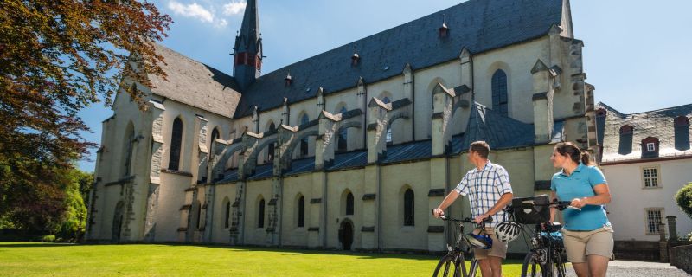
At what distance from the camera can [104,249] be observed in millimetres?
23500

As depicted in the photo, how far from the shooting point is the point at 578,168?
18.2ft

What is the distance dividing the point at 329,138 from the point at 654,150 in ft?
69.8

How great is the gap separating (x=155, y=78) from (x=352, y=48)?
14908mm

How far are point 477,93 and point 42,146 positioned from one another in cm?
2146

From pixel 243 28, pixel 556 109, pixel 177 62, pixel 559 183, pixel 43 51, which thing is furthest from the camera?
pixel 243 28

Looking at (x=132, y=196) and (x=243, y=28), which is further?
(x=243, y=28)

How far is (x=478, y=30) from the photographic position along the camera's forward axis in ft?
91.5

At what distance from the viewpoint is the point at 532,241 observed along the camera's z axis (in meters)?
6.07

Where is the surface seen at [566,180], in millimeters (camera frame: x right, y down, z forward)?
(2515, 479, 5637)

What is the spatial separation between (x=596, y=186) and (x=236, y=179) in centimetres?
2927

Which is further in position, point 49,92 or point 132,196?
point 132,196

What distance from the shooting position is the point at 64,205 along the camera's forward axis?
151ft

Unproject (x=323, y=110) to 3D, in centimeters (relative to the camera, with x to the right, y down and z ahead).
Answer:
(-144, -176, 3097)

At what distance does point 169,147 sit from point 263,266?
2388 cm

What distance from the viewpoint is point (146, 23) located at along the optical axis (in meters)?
12.5

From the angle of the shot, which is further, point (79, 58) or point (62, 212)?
point (62, 212)

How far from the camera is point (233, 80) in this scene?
1815 inches

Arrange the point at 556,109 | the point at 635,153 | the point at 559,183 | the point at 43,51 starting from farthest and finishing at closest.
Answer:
the point at 635,153, the point at 556,109, the point at 43,51, the point at 559,183

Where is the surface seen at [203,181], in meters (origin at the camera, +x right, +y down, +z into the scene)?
(-10.35, 3.11, 35.88)

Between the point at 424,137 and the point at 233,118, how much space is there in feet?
63.2

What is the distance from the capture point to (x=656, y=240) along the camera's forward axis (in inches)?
1173

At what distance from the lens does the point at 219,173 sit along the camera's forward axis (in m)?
34.8
